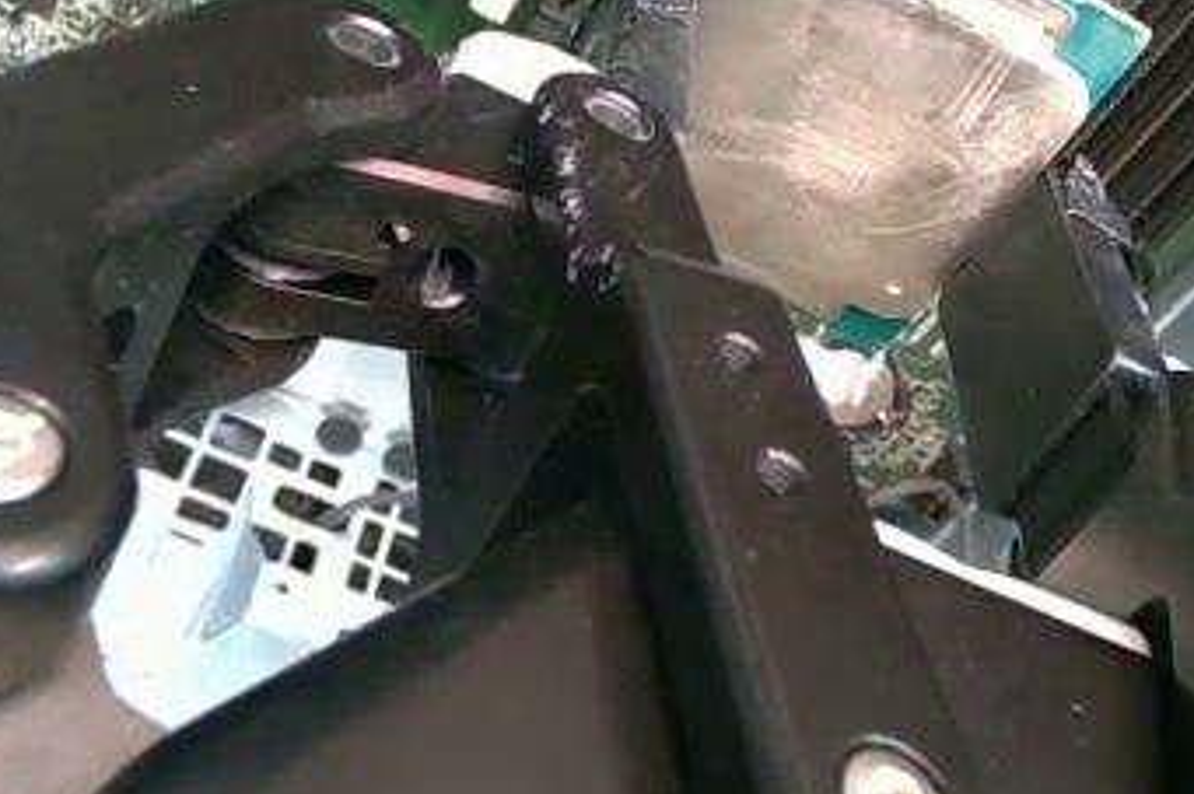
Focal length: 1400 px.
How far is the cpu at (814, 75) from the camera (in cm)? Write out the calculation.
True span: about 3.9 cm
Edge pixels: (695, 7), (1012, 187)
Apparent span = sqrt((1012 - 695)^2 + (187 - 7)^2) = 365 px
Depth = focal length * true span / apparent span = 1400 * 3.9 / 365 = 15.0 cm
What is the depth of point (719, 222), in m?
0.15
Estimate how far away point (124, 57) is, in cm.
8.8
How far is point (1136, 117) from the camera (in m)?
0.26
